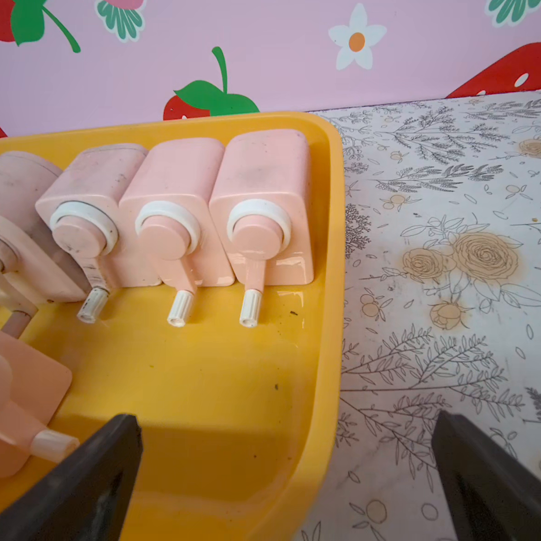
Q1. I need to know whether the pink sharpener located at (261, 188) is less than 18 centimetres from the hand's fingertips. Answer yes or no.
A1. Yes

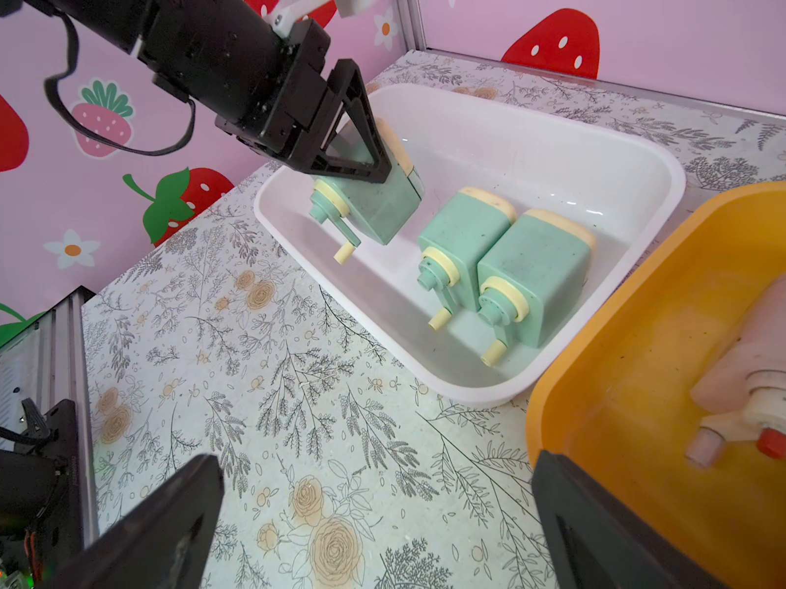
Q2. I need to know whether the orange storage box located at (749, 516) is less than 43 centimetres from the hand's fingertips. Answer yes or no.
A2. Yes

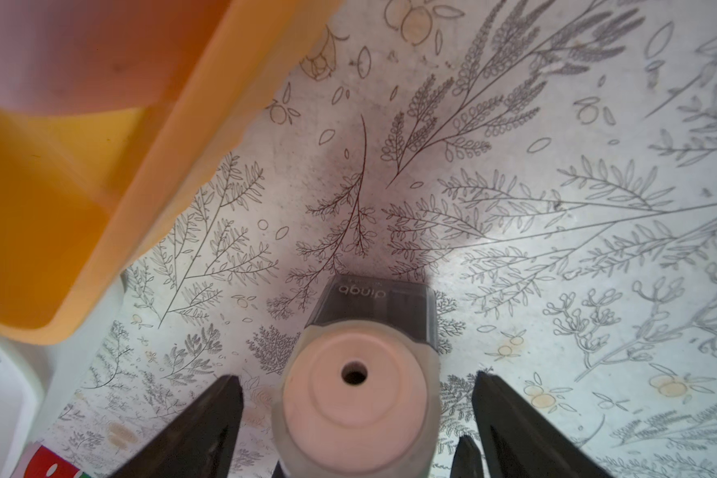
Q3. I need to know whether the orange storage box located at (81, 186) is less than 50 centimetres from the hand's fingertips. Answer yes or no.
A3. Yes

